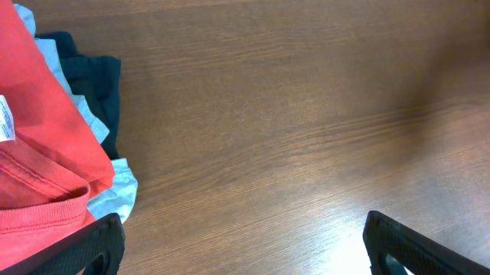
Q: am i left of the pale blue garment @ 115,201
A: Nope.
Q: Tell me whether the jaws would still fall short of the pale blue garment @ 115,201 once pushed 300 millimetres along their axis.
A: Nope.
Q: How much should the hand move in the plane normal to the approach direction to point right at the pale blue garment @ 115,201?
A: 140 millimetres to the left / 106 millimetres down.
